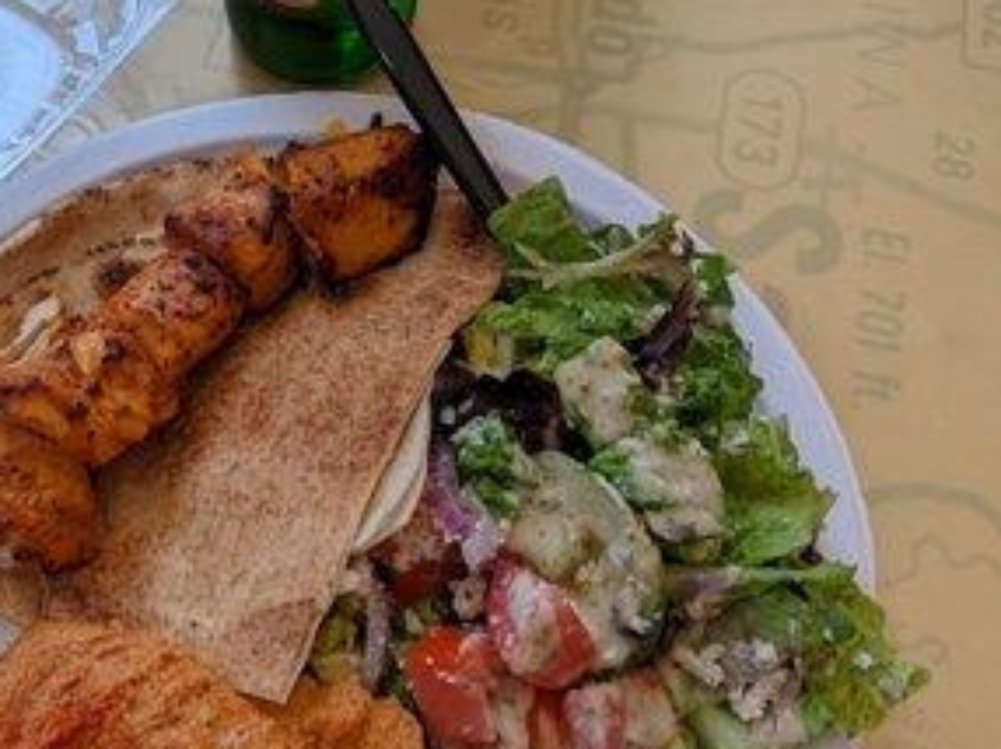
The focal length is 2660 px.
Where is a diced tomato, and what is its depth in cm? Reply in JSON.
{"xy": [537, 628], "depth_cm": 58.0}
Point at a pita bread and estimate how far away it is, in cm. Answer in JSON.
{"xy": [211, 470], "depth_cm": 62.5}
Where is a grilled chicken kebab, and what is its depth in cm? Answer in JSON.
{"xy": [166, 337], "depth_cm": 61.8}
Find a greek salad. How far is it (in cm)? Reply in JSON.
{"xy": [603, 565], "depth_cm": 58.3}
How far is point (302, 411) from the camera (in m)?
0.626
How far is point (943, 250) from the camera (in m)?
0.681
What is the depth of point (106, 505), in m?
0.629
